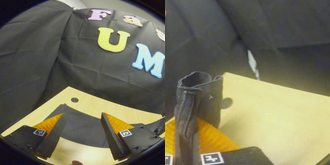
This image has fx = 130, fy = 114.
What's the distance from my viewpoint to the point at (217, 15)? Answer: 23.6 inches
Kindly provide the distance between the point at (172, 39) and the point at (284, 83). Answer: 27.9 inches
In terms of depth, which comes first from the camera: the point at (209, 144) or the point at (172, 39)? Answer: the point at (209, 144)
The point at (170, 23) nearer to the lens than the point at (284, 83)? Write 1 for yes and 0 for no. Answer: 1
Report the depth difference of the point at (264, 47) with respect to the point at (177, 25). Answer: 6.8 inches
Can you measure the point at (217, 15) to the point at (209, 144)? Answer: 27.4 inches
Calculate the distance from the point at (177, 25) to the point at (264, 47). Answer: 18.3 inches
